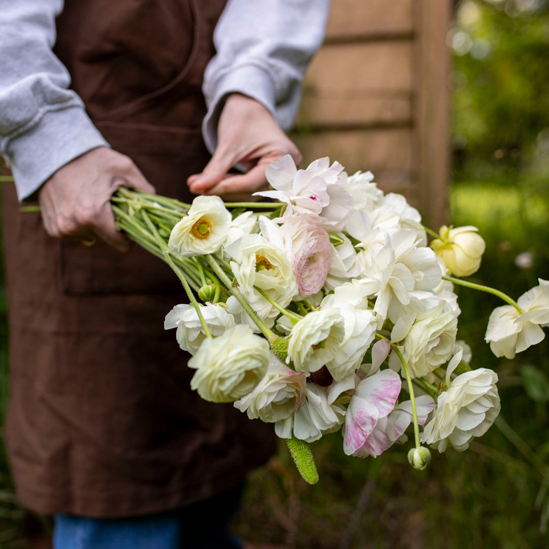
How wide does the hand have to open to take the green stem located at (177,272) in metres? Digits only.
0.005
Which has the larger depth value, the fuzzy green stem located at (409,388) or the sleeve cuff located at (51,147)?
sleeve cuff
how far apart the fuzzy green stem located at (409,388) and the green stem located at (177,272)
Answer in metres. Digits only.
0.220
